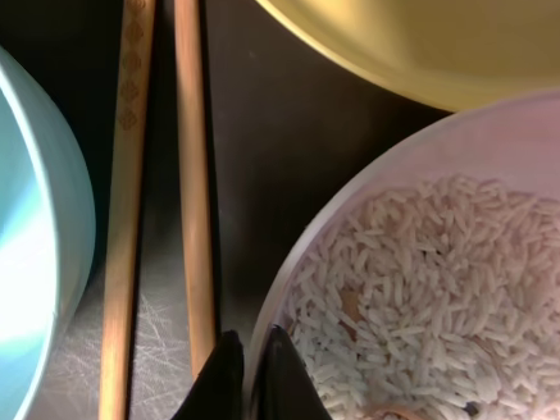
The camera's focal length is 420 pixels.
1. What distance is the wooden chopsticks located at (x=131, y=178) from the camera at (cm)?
11
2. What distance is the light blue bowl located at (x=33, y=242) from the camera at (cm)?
11
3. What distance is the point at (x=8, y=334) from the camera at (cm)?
11
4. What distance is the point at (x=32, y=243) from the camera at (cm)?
11
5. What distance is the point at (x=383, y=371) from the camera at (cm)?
12
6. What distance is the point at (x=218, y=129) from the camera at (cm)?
11
